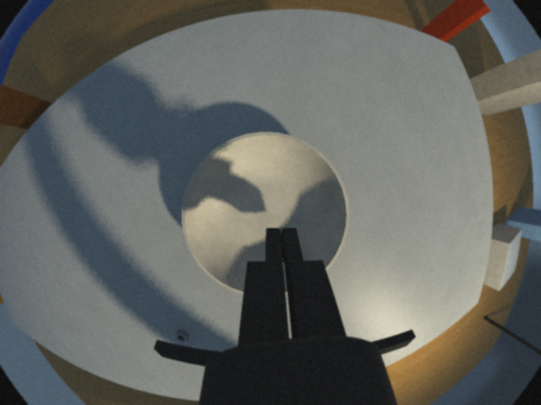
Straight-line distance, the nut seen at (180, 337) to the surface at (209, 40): 37.2 centimeters.
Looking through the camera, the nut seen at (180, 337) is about 19.4 centimeters away.
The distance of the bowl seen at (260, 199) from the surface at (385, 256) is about 16.2 centimeters.
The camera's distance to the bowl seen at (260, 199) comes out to 18.5 centimeters.
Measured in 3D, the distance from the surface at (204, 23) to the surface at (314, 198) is 26.0 centimeters.
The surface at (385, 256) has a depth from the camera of 20.1 centimeters.
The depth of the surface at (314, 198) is 18.1 centimeters.
